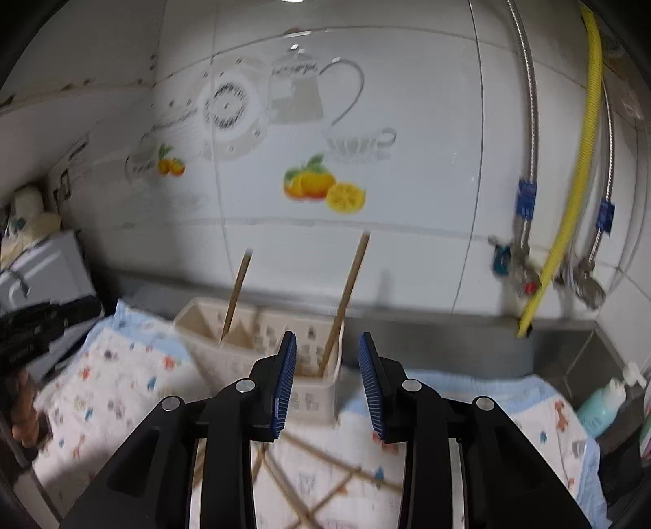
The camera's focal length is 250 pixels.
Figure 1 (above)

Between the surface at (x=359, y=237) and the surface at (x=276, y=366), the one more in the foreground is the surface at (x=276, y=366).
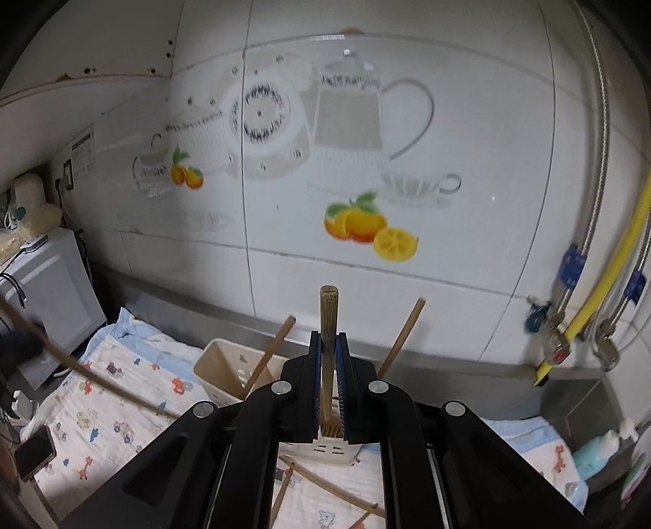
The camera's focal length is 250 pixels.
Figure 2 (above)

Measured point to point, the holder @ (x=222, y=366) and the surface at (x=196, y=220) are 7.8 in apart.
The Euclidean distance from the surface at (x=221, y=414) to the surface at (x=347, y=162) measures 8.9 in.
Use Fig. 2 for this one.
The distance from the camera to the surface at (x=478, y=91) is 5.9 in.
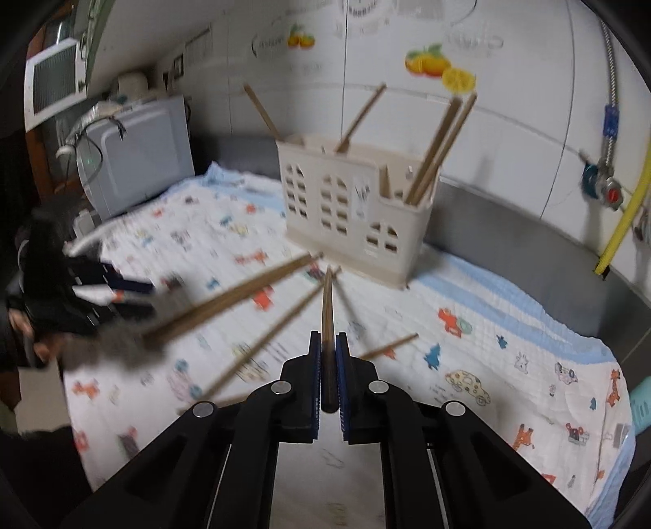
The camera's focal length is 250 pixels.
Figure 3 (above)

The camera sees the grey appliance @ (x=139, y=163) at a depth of 17.4 in.
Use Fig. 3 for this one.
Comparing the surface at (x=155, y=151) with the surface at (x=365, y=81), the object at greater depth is the surface at (x=155, y=151).
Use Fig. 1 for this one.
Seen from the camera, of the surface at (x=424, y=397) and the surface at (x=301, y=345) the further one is the surface at (x=301, y=345).
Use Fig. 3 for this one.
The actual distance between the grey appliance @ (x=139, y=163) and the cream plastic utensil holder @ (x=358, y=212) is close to 22.1 in.
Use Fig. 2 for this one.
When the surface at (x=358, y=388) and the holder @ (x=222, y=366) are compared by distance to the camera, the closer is the surface at (x=358, y=388).
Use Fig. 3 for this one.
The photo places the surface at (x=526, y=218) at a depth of 9.2 in.
